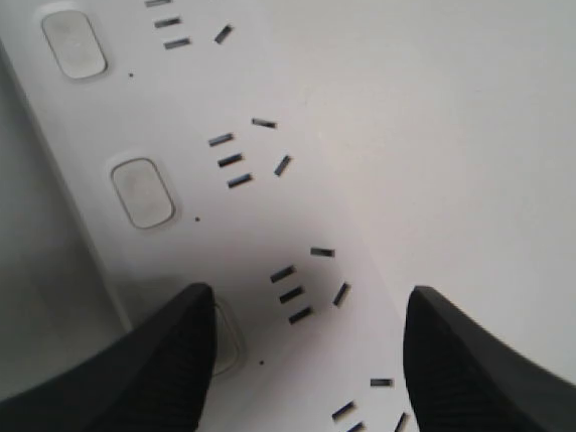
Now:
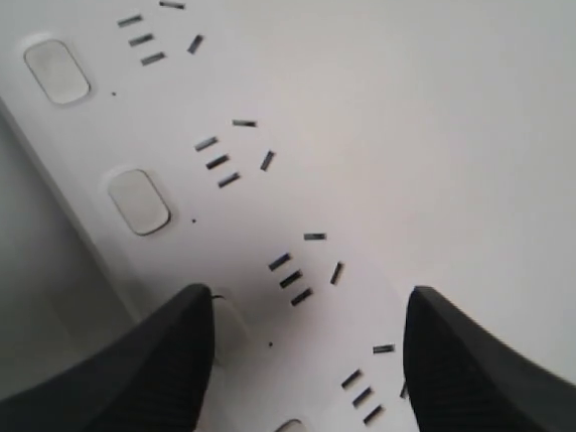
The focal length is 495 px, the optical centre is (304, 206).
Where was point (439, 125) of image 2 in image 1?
[506, 241]
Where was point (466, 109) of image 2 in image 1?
[534, 225]
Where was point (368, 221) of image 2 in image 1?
hidden
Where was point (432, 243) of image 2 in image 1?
hidden
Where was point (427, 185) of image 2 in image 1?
[488, 307]
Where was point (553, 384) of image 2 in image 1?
on the gripper
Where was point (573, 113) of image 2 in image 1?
out of view
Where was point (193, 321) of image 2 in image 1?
on the gripper
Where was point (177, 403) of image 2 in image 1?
on the gripper
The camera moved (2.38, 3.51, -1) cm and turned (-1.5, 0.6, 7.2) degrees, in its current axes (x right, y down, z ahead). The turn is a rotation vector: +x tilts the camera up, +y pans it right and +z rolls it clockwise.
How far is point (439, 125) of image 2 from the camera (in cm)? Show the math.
Same point in image 1: (506, 241)
Lens distortion: small
With the camera's turn undone = (506, 241) rotated by (1.5, -0.6, -7.2) degrees = (502, 203)
Shift in y = 203 - 125 = 78 px
Pixels from centre = 203 - 206 = -3 px
Depth = (focal length * move down - pixels from centre * move ahead) / shift = (495 * 3.51 - (-3) * (-1)) / 78 = (1737.45 - 3) / 78 = 1734.45 / 78 = 22.2 cm
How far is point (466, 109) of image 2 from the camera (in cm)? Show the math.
Same point in image 1: (534, 225)
Lens distortion: small
With the camera's turn undone = (534, 225) rotated by (1.5, -0.6, -7.2) degrees = (528, 183)
Shift in y = 183 - 109 = 74 px
Pixels from centre = 183 - 206 = -23 px
Depth = (focal length * move down - pixels from centre * move ahead) / shift = (495 * 3.51 - (-23) * (-1)) / 74 = (1737.45 - 23) / 74 = 1714.45 / 74 = 23.2 cm
